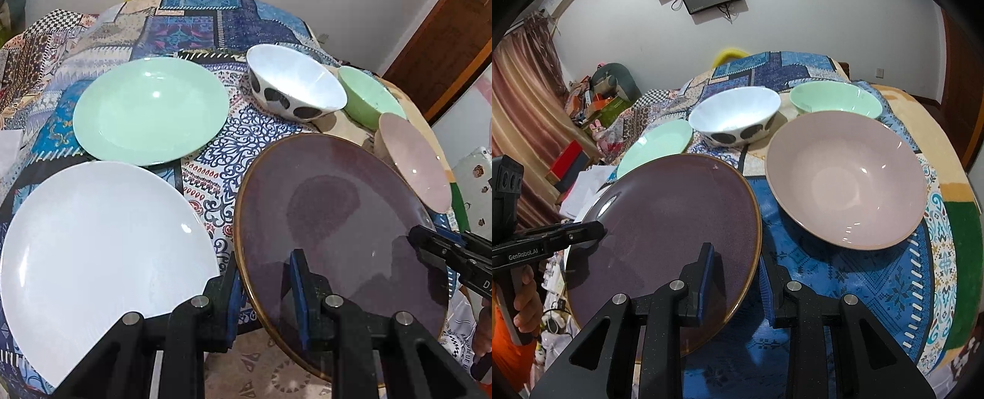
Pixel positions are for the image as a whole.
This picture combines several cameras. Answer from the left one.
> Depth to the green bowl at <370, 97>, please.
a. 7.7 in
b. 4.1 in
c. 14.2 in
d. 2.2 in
c
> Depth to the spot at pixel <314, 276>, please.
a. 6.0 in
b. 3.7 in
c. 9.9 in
b
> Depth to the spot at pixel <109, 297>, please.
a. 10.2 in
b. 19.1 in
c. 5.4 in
c
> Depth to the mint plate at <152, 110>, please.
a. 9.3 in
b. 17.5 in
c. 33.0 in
a
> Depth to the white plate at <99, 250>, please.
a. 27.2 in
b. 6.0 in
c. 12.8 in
b
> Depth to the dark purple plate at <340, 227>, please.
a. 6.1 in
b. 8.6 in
a
